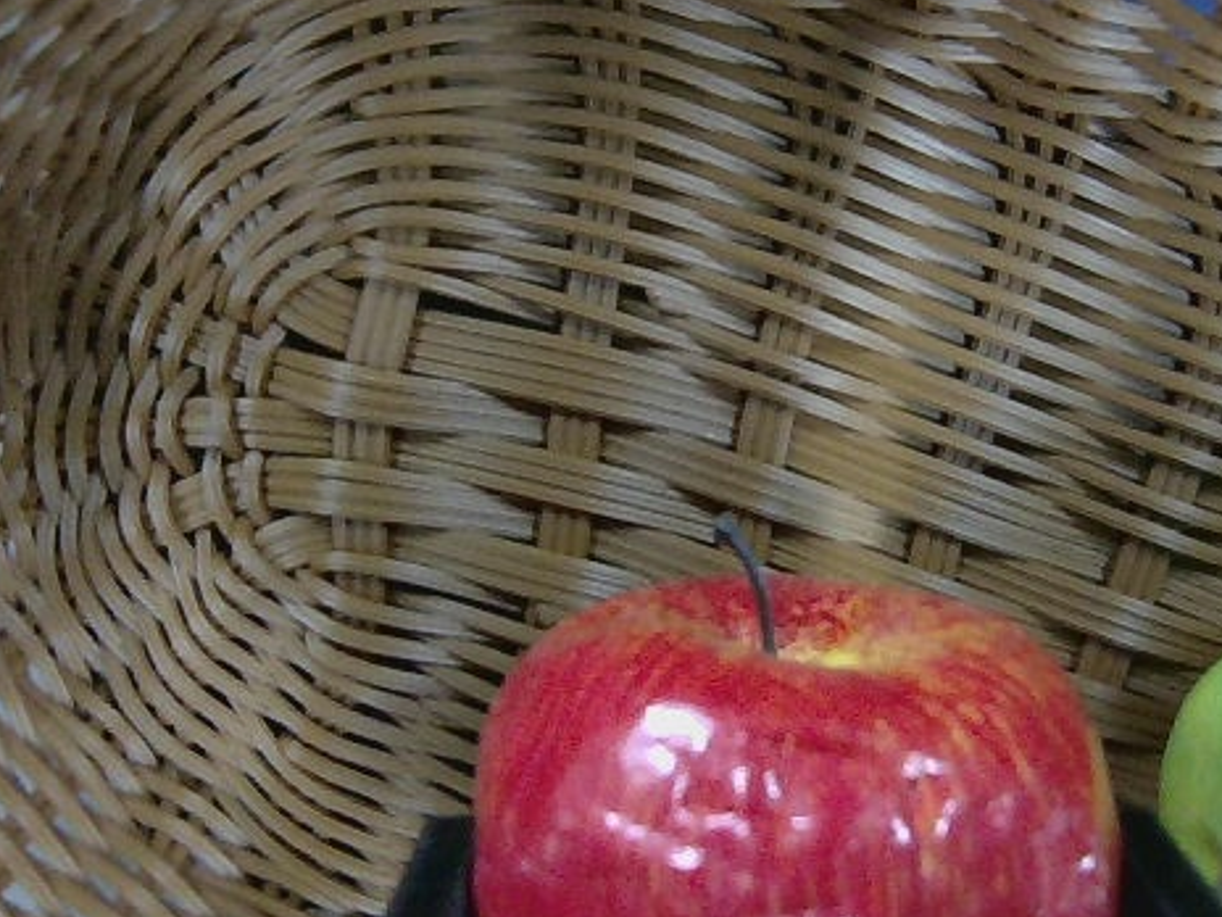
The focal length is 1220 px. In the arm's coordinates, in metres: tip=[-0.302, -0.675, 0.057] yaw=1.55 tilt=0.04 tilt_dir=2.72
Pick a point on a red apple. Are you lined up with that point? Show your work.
Red apple: pixel (796, 831)
Spot straight below the gripper: (788, 870)
Offset right in the image: about -0.002 m
Offset up in the image: about 0.023 m
Image right, in the arm's axes = (cos(yaw), sin(yaw)) = (cos(1.55), sin(1.55)) = (0.021, 1.000)
Image up, in the arm's axes = (-sin(yaw), cos(yaw)) = (-1.000, 0.021)
Move = offset right * image right + offset up * image up = -0.002 * (0.021, 1.000) + 0.023 * (-1.000, 0.021) = (-0.023, -0.002) m
Target = tip + move = (-0.302, -0.675) + (-0.023, -0.002) = (-0.325, -0.677) m
Distance to move = sqrt((-0.023)^2 + (-0.002)^2) = 0.023 m
Lined up (within 0.02 m)? 0.023 >= 0.02, so no
